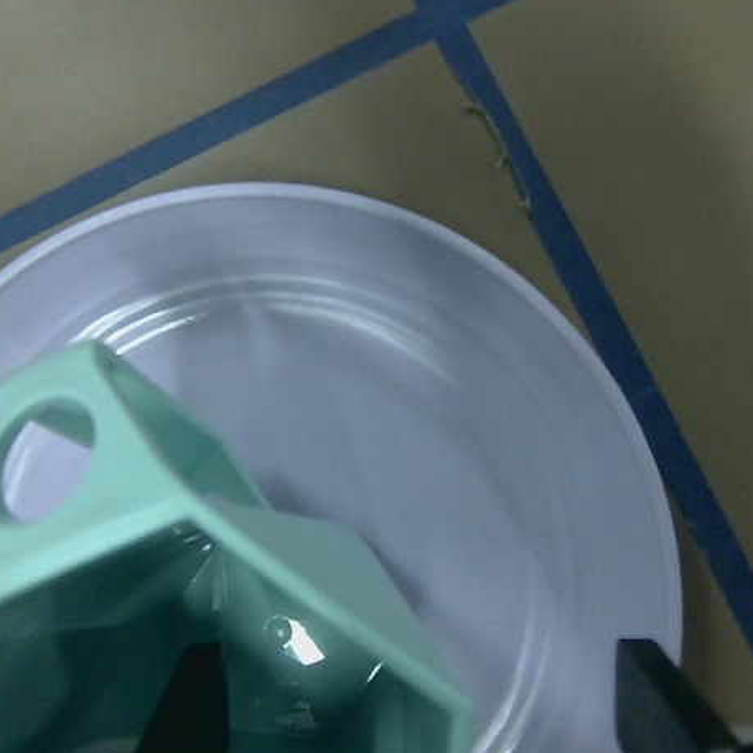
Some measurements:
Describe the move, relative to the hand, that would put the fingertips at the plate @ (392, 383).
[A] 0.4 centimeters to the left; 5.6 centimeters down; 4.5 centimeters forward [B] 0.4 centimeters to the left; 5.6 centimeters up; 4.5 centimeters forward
[B] 0.4 centimeters to the left; 5.6 centimeters up; 4.5 centimeters forward
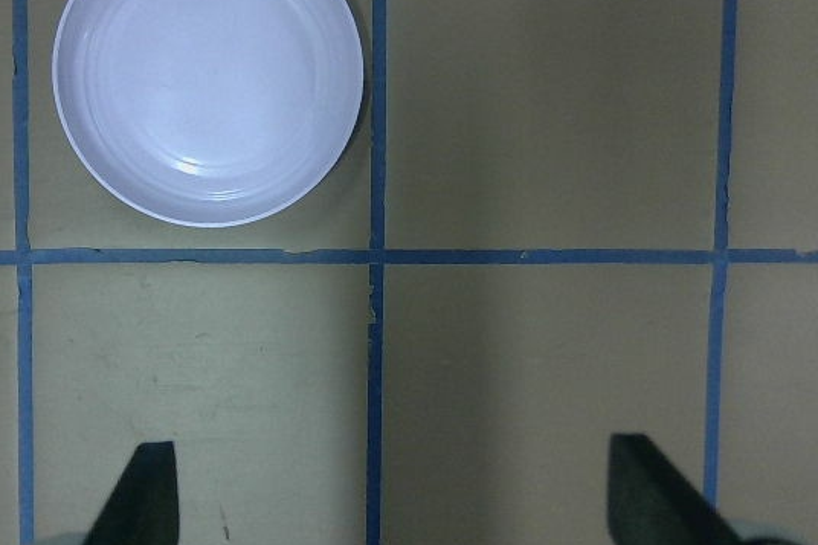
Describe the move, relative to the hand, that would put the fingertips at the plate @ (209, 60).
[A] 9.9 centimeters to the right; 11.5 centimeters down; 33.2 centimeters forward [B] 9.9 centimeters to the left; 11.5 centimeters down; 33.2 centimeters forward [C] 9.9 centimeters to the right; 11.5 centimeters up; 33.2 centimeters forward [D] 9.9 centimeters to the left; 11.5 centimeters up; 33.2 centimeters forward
[D] 9.9 centimeters to the left; 11.5 centimeters up; 33.2 centimeters forward
